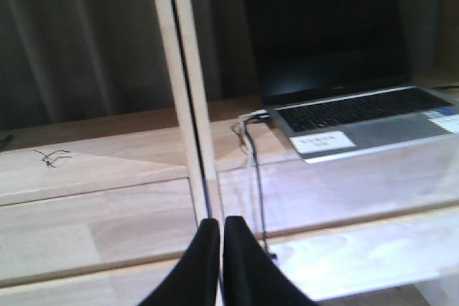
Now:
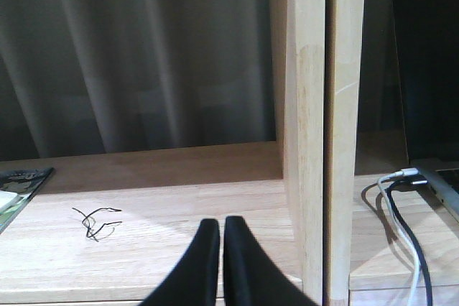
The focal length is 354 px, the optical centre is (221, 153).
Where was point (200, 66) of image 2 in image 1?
[123, 55]
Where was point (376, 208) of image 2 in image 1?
[238, 133]
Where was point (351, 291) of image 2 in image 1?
[217, 172]
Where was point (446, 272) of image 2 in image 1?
[266, 154]
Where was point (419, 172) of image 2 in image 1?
[265, 111]
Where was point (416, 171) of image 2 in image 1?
[264, 111]
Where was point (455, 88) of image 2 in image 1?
[286, 59]
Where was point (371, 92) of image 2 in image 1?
[248, 69]
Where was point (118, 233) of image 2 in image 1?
[70, 162]
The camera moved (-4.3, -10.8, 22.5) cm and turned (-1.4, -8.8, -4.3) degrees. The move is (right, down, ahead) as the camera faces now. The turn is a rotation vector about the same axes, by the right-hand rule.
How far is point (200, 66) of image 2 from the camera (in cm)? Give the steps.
Match in image 1: (123, 55)
Lens distortion: small
Without the rotation = (123, 55) rotated by (1.4, 8.8, 4.3) degrees = (187, 44)
Parallax in y = 44 - 66 = -22 px
Pixels from centre = 44 - 153 = -109 px
Depth = (focal length * move down - pixels from centre * move ahead) / parallax = (354 * (-10.8) - (-109) * 22.5) / (-22) = (-3823.2 - (-2452.5)) / (-22) = -1370.7 / (-22) = 62.3 cm
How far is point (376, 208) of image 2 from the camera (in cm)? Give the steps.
Match in image 1: (238, 133)
Lens distortion: small
Without the rotation = (238, 133) rotated by (1.4, 8.8, 4.3) degrees = (295, 127)
Parallax in x = 295 - 376 = -81 px
Pixels from centre = 295 - 221 = 74 px
Depth = (focal length * move right - pixels from centre * move ahead) / parallax = (354 * (-4.3) - 74 * 22.5) / (-81) = (-1522.2 - 1665) / (-81) = -3187.2 / (-81) = 39.3 cm
